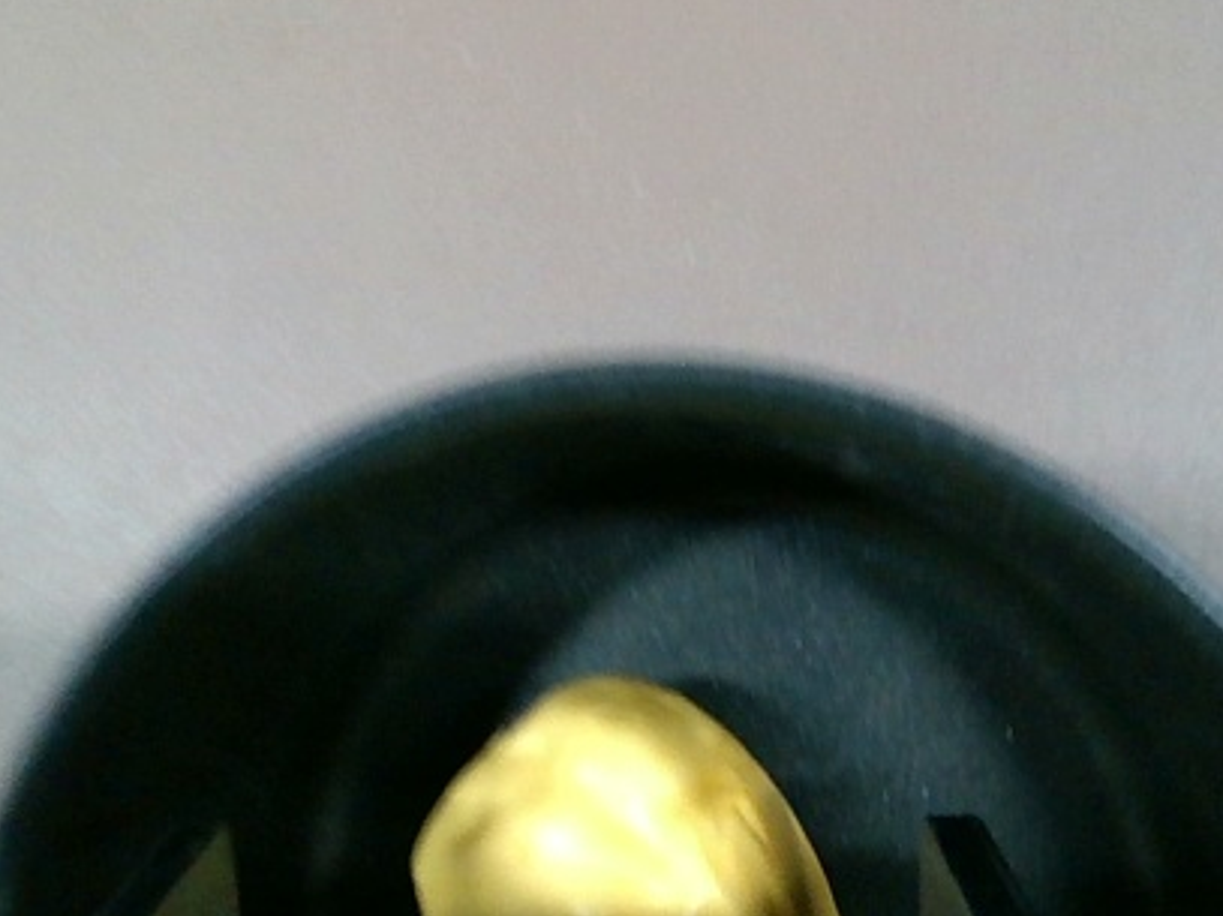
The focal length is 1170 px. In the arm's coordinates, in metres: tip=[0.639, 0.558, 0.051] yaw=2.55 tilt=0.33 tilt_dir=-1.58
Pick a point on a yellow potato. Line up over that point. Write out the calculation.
Yellow potato: at (653, 911)
Spot straight below the gripper: (579, 839)
Gap right in the image ~ 0.011 m
Gap up in the image ~ -0.008 m
Image right, in the arm's axes = (cos(yaw), sin(yaw)) = (cos(2.55), sin(2.55)) = (-0.830, 0.558)
Image up, in the arm's axes = (-sin(yaw), cos(yaw)) = (-0.558, -0.830)
Move = gap right * image right + gap up * image up = 0.011 * (-0.830, 0.558) + (-0.008) * (-0.558, -0.830) = (-0.005, 0.013) m
Target = tip + move = (0.639, 0.558) + (-0.005, 0.013) = (0.634, 0.571) m
Distance to move = sqrt((-0.005)**2 + 0.013**2) = 0.014 m
Lined up to begin with (within 0.02 m)? 0.014 < 0.02, so yes
